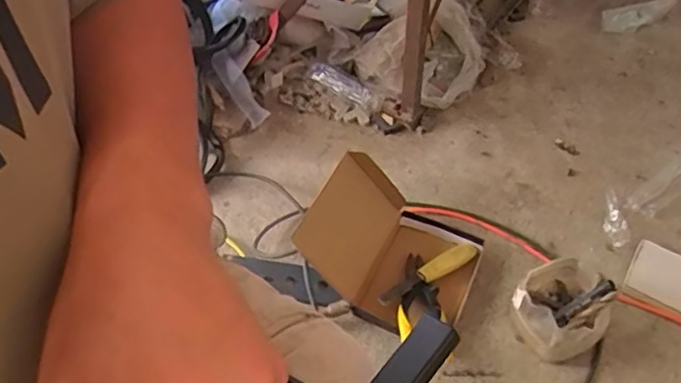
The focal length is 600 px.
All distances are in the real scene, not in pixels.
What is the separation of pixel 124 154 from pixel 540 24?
1.26m

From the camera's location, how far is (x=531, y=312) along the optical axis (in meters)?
0.85

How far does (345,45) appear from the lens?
47.58 inches

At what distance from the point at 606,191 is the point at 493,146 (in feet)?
0.70

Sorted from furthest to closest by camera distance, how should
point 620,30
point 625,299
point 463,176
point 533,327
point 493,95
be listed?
point 620,30, point 493,95, point 463,176, point 625,299, point 533,327

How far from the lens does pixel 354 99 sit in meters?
1.19

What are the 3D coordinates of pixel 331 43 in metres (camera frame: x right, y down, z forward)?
(-0.018, -0.303, 1.222)

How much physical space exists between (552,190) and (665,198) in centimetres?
18.9

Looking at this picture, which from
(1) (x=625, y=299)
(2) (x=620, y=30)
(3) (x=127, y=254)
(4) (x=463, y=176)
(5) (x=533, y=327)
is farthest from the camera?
(2) (x=620, y=30)

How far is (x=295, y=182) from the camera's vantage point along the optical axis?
1.10 metres

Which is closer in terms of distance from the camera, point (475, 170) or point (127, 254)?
point (127, 254)

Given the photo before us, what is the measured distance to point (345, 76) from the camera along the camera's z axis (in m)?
1.20

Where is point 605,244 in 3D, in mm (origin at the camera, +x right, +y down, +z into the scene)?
(440, 88, 998)

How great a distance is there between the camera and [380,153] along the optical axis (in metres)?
1.15

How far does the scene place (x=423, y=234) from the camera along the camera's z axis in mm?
1013

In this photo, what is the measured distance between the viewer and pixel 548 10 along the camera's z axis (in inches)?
54.48

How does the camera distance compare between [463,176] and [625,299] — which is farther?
[463,176]

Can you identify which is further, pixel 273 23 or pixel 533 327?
pixel 273 23

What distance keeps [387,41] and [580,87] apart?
433 millimetres

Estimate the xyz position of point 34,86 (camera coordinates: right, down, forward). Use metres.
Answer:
(-0.128, -0.044, 0.255)

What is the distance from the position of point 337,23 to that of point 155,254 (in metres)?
1.02

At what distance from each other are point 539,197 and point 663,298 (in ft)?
0.82

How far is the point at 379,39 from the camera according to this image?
3.788ft
